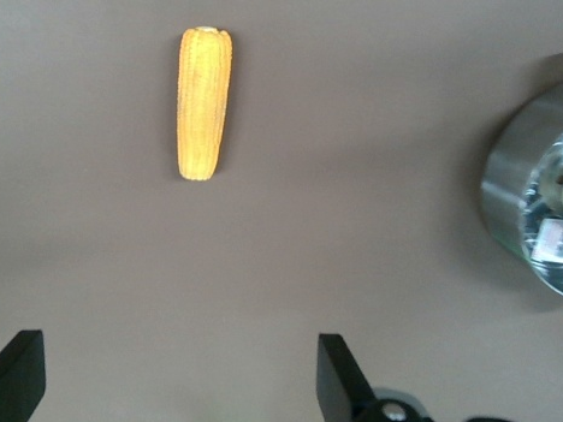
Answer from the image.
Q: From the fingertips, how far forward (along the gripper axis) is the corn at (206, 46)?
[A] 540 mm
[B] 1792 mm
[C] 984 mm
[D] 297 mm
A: D
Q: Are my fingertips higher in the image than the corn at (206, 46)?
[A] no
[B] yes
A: A
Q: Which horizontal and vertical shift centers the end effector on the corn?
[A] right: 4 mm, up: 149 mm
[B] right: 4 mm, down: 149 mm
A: A
